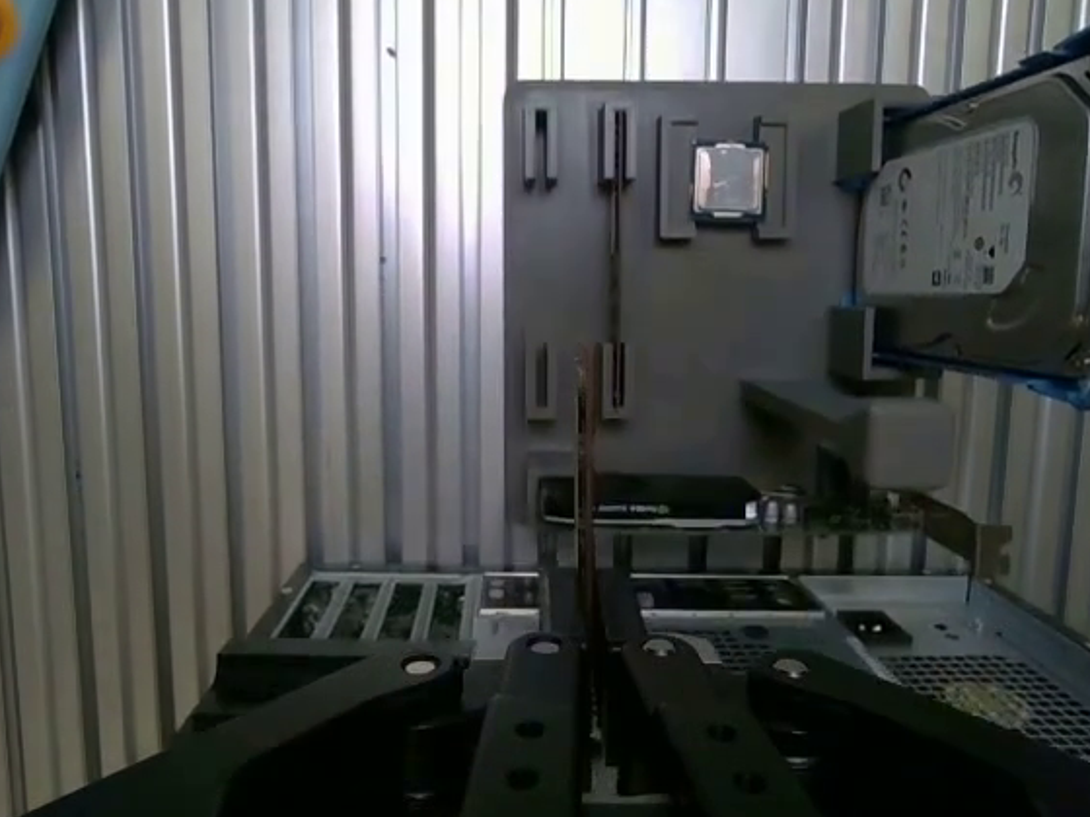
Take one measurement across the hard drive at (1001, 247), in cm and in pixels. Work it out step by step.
Physical span ≈ 9.9 cm
Edges: (994, 371), (1011, 85)
Apparent span = √((1011 − 994)² + (371 − 85)²) = 287 px
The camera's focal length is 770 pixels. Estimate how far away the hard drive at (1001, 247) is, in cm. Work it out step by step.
Distance = focal length × physical span / apparent span = 770 × 9.9 / 287 = 26.6 cm
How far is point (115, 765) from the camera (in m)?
0.402
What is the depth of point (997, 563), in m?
0.271
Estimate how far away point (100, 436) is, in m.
0.378
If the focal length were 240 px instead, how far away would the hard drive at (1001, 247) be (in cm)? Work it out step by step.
Distance = focal length × physical span / apparent span = 240 × 9.9 / 287 = 8.3 cm
